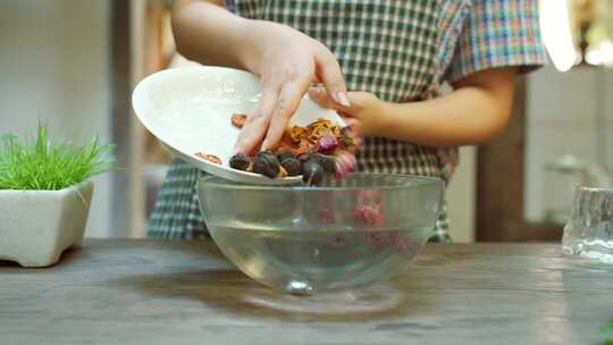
(1) Give the depth of the white ceramic plate relative to the camera.
Solution: 1.534 m.
(2) How long is the glass bowl rim at column 320, row 188, as best you can tell?
Solution: 0.238 m.
(3) Using depth, how far is the clear glass bowl at column 322, row 228 from the white ceramic plate at column 209, row 116?
Solution: 0.395 m.
(4) What depth would a depth sensor at the camera report for the glass bowl rim at column 320, row 188?
Solution: 1.176 m.
(5) From end to end, how long is the clear glass bowl at column 322, row 228?
Solution: 0.213 m.
